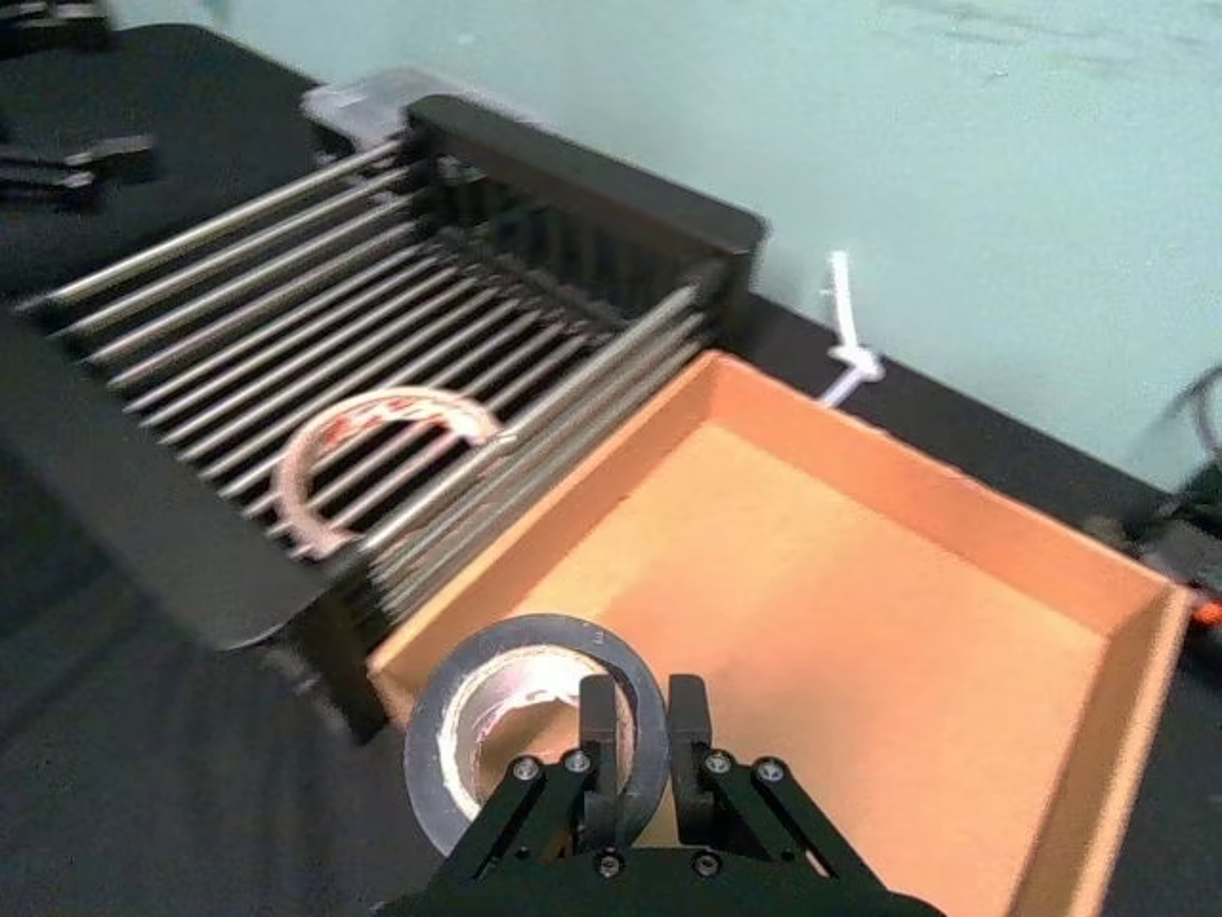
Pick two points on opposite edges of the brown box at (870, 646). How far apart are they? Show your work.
Physical size ≈ 20.8 cm
Endpoints: (519, 521), (1147, 745)
Size in pixels = √((1147 - 519)² + (745 - 521)²) = 667 px
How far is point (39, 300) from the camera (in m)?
0.294
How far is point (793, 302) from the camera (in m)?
0.434
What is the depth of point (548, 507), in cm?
27.7
